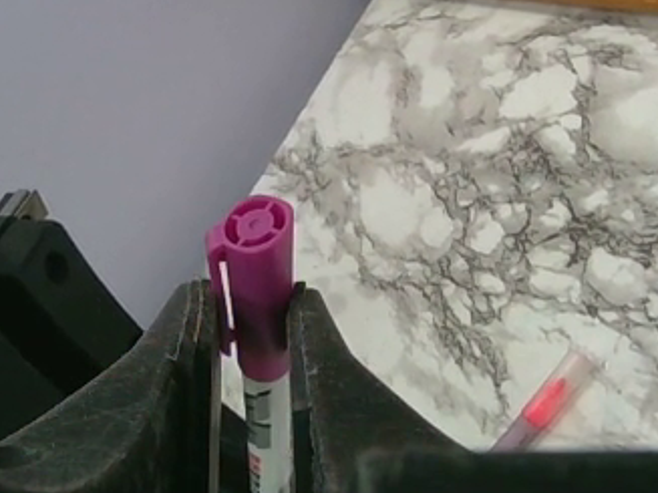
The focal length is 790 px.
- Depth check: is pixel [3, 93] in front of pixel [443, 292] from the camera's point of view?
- No
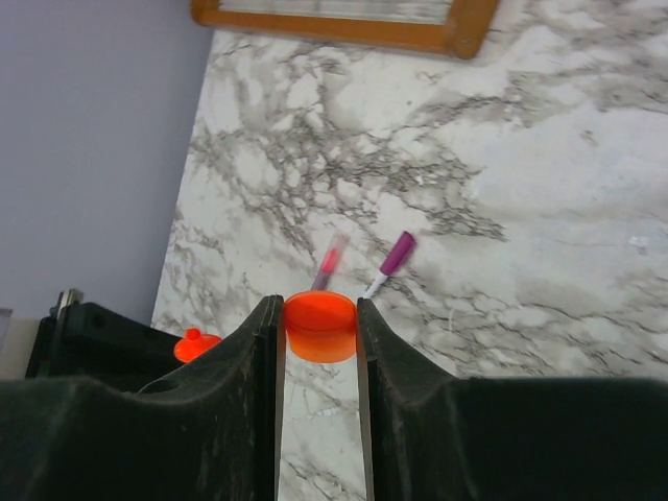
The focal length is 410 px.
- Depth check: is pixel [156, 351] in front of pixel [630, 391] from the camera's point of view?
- No
